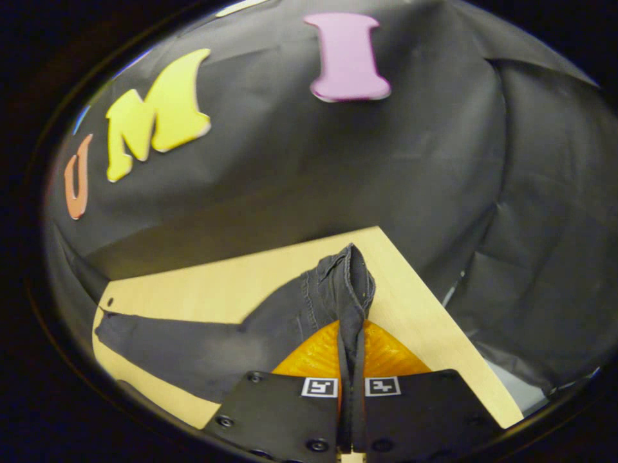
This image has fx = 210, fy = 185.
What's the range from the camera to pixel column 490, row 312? 0.54 m from the camera.
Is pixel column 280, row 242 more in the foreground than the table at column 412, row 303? Nope
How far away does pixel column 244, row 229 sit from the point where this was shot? About 0.50 m from the camera.
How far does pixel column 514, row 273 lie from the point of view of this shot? Roughly 0.43 m from the viewpoint.
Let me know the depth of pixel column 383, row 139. It's roughly 0.42 m from the lens.
